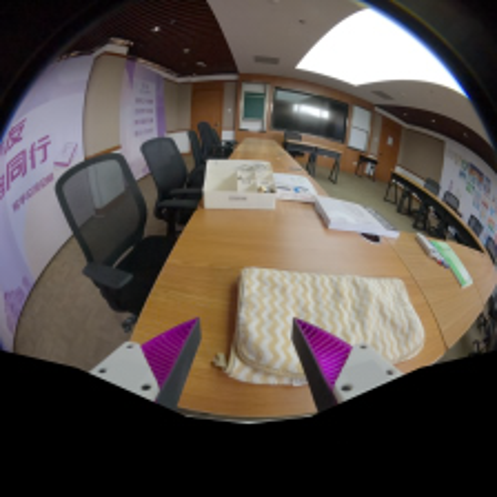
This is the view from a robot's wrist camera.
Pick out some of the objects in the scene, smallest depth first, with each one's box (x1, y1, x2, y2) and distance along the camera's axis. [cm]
1. yellow zigzag folded cloth: [215, 268, 424, 386]; 24.5 cm
2. white paper stack: [315, 195, 399, 237]; 53.9 cm
3. white storage box: [204, 160, 277, 209]; 60.4 cm
4. black mesh office chair: [55, 153, 175, 331]; 63.4 cm
5. white paper stack: [273, 173, 317, 202]; 67.6 cm
6. black mesh office chair: [140, 138, 202, 235]; 118.9 cm
7. black mesh office chair: [186, 131, 206, 169]; 188.8 cm
8. black mesh office chair: [209, 124, 237, 155]; 264.3 cm
9. black mesh office chair: [284, 131, 304, 158]; 424.8 cm
10. wooden door: [191, 82, 224, 138]; 428.2 cm
11. wooden door: [375, 115, 402, 182]; 437.0 cm
12. large black display screen: [273, 89, 348, 142]; 441.4 cm

